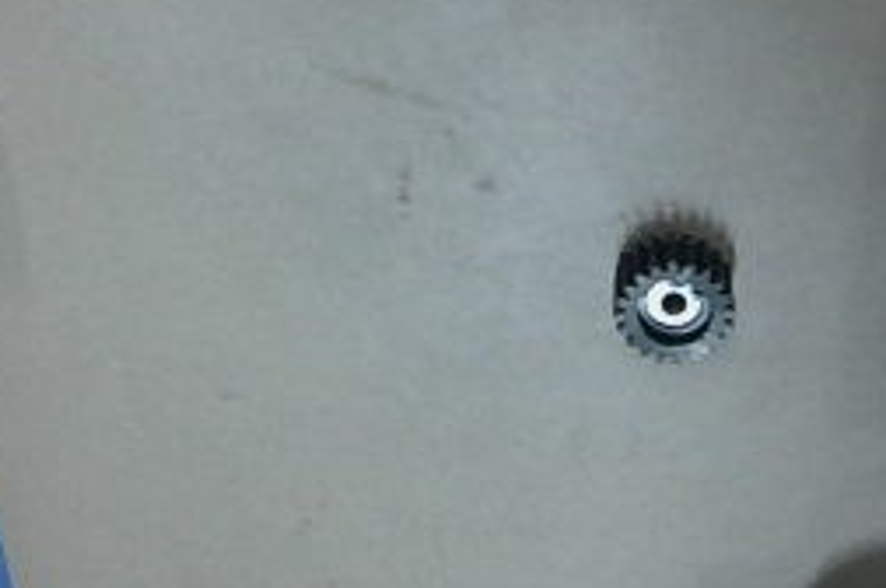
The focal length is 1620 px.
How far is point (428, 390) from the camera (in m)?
0.309
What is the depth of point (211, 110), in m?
0.285
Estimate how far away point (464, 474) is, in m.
0.318
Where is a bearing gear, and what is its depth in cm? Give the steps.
Position in the image: (674, 278)
Opposite edges: (674, 232), (674, 358)
Apparent size = 358 − 232 = 126 px
True size ≈ 2.3 cm
Distance from the camera = focal length × true size / apparent size = 1620 × 2.3 / 126 = 29.6 cm
